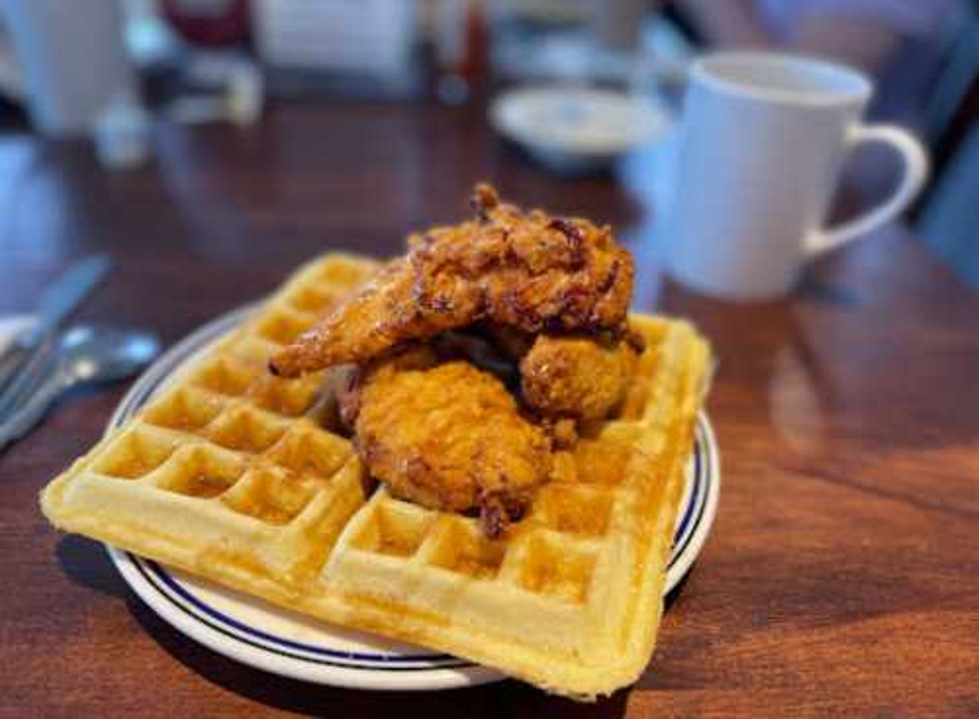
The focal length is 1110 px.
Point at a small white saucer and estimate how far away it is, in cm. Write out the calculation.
Pixel: (576, 124)
Endpoints: (490, 120), (668, 126)
Span in the image = sqrt((668 - 490)**2 + (126 - 120)**2) = 178 px
Actual span ~ 12.8 cm
Distance from the camera = focal length * actual span / span in the image = 1110 * 12.8 / 178 = 79.8 cm
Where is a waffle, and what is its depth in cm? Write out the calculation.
Pixel: (382, 549)
Endpoints: (77, 461), (664, 549)
Span in the image = sqrt((664 - 77)**2 + (549 - 461)**2) = 594 px
Actual span ~ 20.9 cm
Distance from the camera = focal length * actual span / span in the image = 1110 * 20.9 / 594 = 39.1 cm
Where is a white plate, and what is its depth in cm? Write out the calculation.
Pixel: (337, 643)
Endpoints: (132, 584), (684, 573)
Span in the image = sqrt((684 - 132)**2 + (584 - 573)**2) = 552 px
Actual span ~ 18.2 cm
Distance from the camera = focal length * actual span / span in the image = 1110 * 18.2 / 552 = 36.6 cm
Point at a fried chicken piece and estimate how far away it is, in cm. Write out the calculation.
Pixel: (478, 287)
Endpoints: (275, 357), (623, 251)
Span in the image = sqrt((623 - 275)**2 + (357 - 251)**2) = 364 px
Actual span ~ 13.3 cm
Distance from the camera = focal length * actual span / span in the image = 1110 * 13.3 / 364 = 40.6 cm
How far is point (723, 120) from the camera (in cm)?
59.8
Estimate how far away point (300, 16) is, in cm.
91.7
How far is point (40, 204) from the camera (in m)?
0.70
